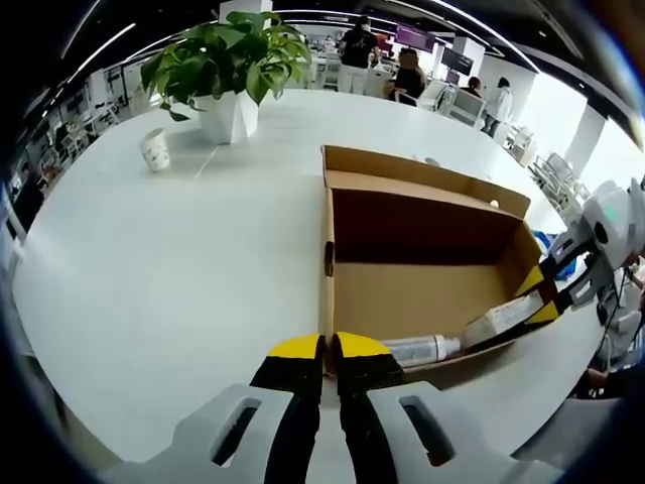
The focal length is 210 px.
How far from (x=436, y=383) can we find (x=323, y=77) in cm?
320.2

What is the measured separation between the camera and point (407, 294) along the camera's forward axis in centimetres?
22.8

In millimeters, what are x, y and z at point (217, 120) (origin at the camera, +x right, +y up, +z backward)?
(-234, 248, -348)

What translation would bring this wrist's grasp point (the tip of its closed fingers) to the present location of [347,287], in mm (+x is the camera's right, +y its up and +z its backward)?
(22, -2, -102)

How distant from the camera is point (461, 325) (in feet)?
0.678

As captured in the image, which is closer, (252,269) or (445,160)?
(252,269)

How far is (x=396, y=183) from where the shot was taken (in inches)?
12.41

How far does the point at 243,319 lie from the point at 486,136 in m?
1.273

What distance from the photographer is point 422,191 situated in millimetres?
304

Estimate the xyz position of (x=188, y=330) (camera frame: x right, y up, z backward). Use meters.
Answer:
(-0.149, -0.096, -0.175)

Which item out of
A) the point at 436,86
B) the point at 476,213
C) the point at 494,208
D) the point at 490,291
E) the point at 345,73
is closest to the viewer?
the point at 476,213

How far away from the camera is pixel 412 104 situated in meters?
1.988

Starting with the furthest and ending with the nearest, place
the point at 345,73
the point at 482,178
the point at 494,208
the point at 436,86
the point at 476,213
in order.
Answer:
the point at 345,73, the point at 436,86, the point at 482,178, the point at 494,208, the point at 476,213

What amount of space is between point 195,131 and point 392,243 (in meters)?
0.591

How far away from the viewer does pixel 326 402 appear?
153 millimetres

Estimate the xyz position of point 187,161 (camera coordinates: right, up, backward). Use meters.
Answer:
(-0.303, 0.166, -0.361)

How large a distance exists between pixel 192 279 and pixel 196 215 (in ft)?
0.361

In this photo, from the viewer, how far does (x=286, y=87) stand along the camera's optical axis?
2.339 m

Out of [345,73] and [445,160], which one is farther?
[345,73]

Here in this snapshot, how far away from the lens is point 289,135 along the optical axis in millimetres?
446

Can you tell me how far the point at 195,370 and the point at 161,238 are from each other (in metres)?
0.193

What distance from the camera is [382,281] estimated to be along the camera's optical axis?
0.235 m

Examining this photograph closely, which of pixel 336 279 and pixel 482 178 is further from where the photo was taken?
pixel 482 178

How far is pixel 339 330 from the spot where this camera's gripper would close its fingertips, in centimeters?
8.2

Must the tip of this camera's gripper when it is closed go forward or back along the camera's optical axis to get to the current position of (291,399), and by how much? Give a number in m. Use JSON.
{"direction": "back", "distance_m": 0.069}

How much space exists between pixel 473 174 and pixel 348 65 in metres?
2.447

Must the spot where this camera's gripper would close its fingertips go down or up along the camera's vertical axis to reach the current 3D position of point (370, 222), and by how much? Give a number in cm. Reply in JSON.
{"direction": "up", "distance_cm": 6.8}
